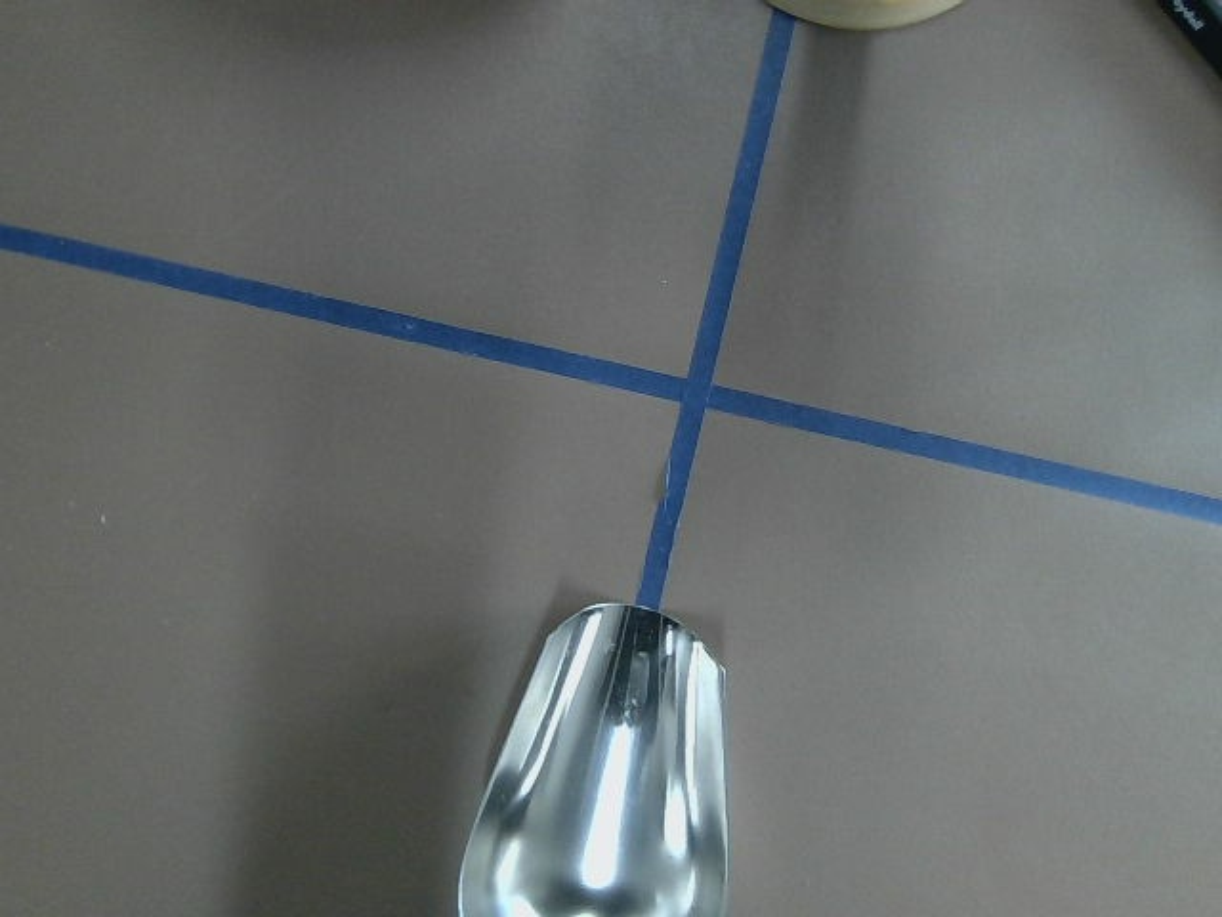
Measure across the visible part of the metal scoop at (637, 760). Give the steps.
Actual size ≈ 8.7 cm
Edges: (499, 760), (724, 760)
Apparent size = 724 − 499 = 225 px
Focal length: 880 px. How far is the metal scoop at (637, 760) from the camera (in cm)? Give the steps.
Depth = focal length × actual size ÷ apparent size = 880 × 8.7 ÷ 225 = 34.0 cm
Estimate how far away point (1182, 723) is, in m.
0.364
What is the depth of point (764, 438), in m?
0.358
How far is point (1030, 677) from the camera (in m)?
0.362
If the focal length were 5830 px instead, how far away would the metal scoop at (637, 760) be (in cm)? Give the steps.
Depth = focal length × actual size ÷ apparent size = 5830 × 8.7 ÷ 225 = 225.4 cm
